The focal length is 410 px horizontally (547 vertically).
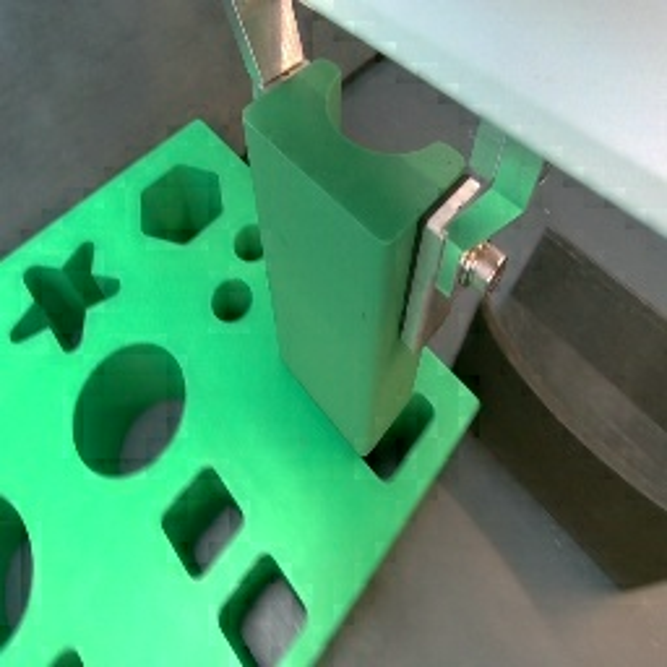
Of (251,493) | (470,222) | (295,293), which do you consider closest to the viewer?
(470,222)

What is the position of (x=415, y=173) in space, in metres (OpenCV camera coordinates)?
(0.025, -0.034, 0.114)

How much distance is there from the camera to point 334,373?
0.16 metres

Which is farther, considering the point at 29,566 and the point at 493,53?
the point at 29,566

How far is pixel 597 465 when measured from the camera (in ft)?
0.59

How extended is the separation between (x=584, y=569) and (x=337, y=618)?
0.466 feet

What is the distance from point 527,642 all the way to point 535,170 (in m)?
0.18

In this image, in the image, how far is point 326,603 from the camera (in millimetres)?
159

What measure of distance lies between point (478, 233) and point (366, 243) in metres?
0.03

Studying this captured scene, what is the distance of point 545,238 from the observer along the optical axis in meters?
0.26

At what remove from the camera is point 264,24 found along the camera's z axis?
129mm

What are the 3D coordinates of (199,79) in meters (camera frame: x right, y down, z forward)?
(-0.095, -0.144, 0.303)

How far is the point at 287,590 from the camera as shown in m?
0.20

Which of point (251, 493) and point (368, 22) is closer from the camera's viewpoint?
point (368, 22)

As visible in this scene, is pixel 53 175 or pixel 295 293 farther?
pixel 53 175

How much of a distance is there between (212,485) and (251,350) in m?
0.05

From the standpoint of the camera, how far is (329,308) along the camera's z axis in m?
0.14

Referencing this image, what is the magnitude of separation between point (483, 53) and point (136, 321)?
19.3cm

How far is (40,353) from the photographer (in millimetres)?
204

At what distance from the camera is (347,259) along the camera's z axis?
0.388 ft

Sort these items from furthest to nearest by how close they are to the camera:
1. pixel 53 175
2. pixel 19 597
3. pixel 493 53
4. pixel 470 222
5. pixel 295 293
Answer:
pixel 53 175 > pixel 19 597 > pixel 295 293 > pixel 470 222 > pixel 493 53

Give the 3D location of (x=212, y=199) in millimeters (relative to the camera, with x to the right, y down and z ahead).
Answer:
(-77, -69, 275)
